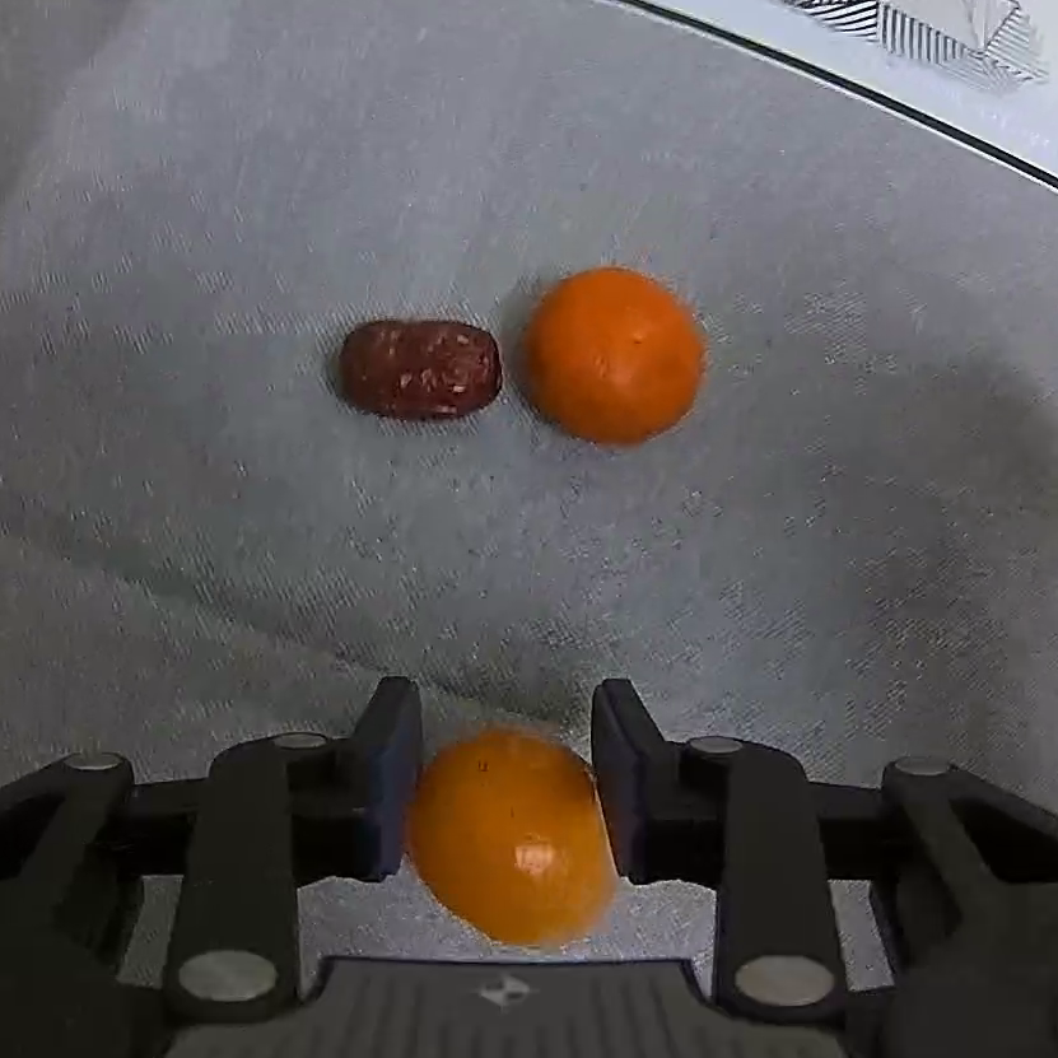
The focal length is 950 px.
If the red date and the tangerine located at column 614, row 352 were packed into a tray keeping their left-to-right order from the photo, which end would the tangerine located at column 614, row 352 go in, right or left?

right

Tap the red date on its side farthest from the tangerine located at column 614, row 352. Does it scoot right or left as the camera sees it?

right

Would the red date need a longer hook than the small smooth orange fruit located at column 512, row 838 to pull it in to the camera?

yes

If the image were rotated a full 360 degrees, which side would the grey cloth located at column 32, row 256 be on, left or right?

left

